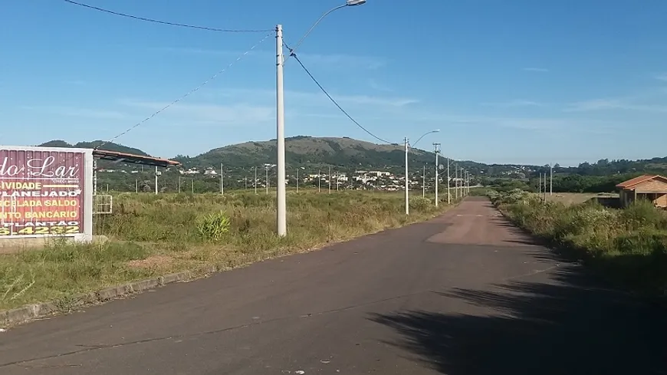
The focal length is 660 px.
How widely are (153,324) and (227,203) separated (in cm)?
3640

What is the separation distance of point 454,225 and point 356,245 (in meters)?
18.2

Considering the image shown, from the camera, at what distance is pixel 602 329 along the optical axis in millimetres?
9273

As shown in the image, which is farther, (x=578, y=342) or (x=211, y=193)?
(x=211, y=193)

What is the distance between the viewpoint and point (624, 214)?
28.4 m

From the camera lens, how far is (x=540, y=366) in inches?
282

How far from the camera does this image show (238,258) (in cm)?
1722

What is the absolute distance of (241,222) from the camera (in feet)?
87.7

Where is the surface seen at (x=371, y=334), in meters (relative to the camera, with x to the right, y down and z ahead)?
(0.50, 1.94, 8.69)

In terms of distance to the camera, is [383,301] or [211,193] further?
[211,193]

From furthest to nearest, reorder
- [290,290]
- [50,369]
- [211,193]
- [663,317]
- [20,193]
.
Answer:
[211,193] → [20,193] → [290,290] → [663,317] → [50,369]

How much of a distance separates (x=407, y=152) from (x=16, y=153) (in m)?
36.8

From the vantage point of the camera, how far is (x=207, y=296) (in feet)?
39.0

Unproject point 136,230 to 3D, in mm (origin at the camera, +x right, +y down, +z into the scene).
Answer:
(-6895, 1500, 23000)

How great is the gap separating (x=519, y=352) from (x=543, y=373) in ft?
3.01

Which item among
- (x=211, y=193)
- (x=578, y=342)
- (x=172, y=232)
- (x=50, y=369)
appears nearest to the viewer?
(x=50, y=369)

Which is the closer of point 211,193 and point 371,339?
point 371,339

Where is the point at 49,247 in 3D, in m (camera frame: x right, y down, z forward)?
(-7.03, 1.48, 16.30)

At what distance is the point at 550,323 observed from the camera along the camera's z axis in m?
9.71

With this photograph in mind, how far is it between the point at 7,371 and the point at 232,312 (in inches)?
156

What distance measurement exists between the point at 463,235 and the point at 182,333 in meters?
24.5

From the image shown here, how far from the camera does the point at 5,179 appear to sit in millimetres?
17703

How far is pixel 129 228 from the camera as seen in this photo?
76.6 ft
